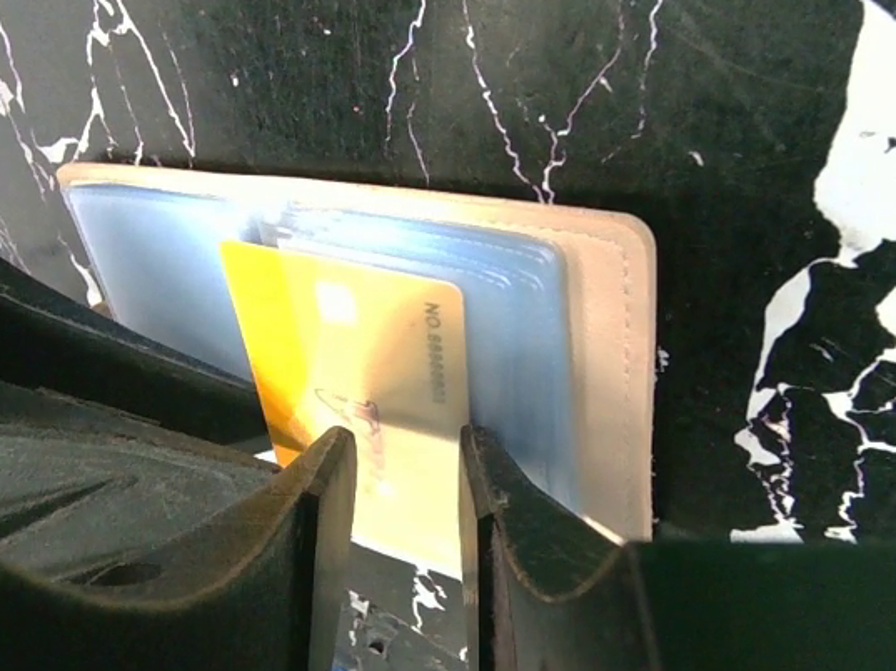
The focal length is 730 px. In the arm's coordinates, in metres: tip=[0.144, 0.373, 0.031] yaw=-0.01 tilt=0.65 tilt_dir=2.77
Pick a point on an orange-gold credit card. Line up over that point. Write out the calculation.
Orange-gold credit card: pixel (352, 327)
Spot straight below the gripper: (421, 423)
Error right in the image: about -0.016 m
Error up in the image: about 0.019 m
Image right, in the arm's axes = (cos(yaw), sin(yaw)) = (cos(-0.01), sin(-0.01)) = (1.000, -0.010)
Image up, in the arm's axes = (-sin(yaw), cos(yaw)) = (0.010, 1.000)
Move = error right * image right + error up * image up = -0.016 * (1.000, -0.010) + 0.019 * (0.010, 1.000) = (-0.016, 0.019) m
Target = tip + move = (0.144, 0.373) + (-0.016, 0.019) = (0.128, 0.392) m
Distance to move = sqrt((-0.016)^2 + 0.019^2) = 0.025 m
Lined up already (within 0.02 m)? 0.025 >= 0.02, so no
